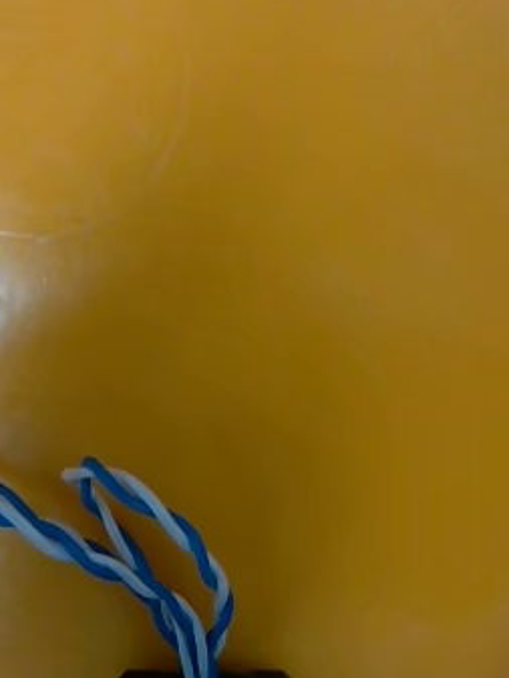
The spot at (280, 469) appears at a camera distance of 8.9 centimeters.
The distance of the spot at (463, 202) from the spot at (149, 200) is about 3.1 centimeters.
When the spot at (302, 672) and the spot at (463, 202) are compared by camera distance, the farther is the spot at (302, 672).
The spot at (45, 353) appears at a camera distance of 8.4 centimeters.
